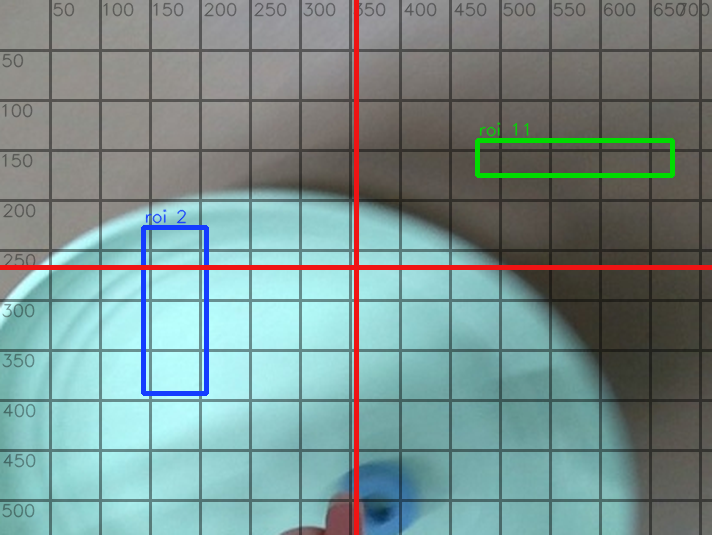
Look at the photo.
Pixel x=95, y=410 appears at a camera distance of 20 centimeters.
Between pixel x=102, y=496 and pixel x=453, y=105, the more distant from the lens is pixel x=102, y=496.
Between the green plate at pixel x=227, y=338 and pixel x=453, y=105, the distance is 9 centimeters.
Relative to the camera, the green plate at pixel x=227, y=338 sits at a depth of 19 centimeters.
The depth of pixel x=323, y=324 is 19 centimeters.
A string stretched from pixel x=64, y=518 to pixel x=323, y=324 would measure 11 centimeters.
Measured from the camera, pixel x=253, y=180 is 18 centimeters away.
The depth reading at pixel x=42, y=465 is 21 centimeters.
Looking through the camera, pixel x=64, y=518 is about 21 centimeters away.
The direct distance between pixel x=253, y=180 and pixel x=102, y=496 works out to 12 centimeters.
